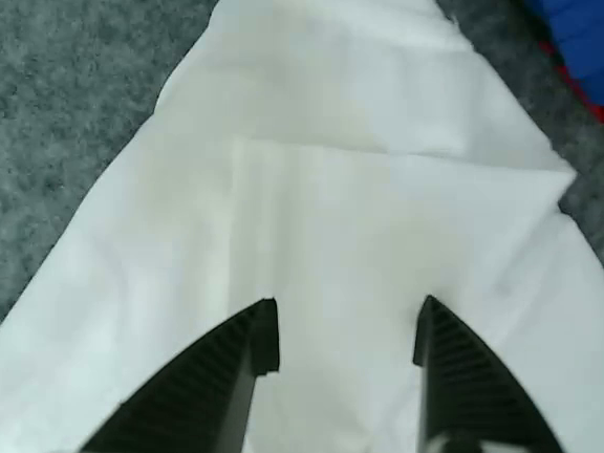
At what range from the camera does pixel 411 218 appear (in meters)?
0.154

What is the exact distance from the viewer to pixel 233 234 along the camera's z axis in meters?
0.161

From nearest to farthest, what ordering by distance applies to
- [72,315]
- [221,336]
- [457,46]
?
1. [221,336]
2. [457,46]
3. [72,315]

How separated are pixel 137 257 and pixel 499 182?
0.122 metres

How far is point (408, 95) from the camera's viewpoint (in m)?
0.150

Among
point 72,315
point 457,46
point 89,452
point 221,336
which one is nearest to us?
point 89,452

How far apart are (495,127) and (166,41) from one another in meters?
0.111

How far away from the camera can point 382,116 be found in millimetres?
153

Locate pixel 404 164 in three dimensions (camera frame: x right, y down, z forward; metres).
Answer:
(0.033, -0.020, 0.153)

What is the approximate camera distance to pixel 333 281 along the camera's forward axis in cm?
15.8

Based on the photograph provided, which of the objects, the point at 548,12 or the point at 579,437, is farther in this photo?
the point at 579,437

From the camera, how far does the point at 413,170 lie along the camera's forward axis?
152 mm

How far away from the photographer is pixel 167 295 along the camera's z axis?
164mm

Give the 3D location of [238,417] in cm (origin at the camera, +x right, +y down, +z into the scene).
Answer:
(-1.3, 4.0, 10.0)

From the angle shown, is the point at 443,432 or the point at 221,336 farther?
the point at 221,336

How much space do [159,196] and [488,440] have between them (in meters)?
0.123

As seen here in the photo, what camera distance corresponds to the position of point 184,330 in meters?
0.164

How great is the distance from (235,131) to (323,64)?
3.6 centimetres

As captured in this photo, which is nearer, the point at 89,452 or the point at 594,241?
the point at 89,452

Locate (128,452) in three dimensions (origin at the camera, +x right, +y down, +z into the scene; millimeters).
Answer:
(-29, 37, 78)

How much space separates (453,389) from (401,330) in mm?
65

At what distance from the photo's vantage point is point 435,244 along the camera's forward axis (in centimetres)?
15.4

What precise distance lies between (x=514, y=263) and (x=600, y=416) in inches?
2.49
